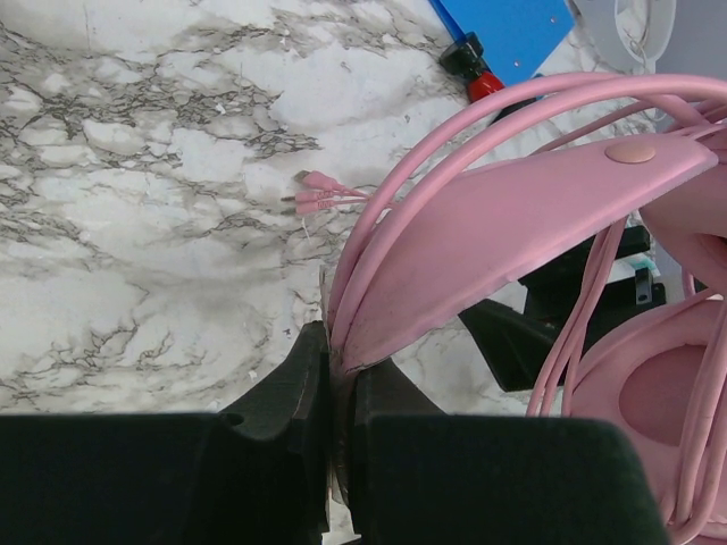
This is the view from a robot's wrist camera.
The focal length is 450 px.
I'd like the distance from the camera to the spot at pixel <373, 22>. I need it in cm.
around 43.1 centimeters
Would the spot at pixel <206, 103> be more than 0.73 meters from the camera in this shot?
no
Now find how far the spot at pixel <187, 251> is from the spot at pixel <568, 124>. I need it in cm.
around 50.8 centimeters
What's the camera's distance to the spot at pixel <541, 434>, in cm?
around 3.3 centimeters
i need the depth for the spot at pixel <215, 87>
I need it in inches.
around 14.2 inches
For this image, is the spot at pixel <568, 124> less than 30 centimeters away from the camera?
no
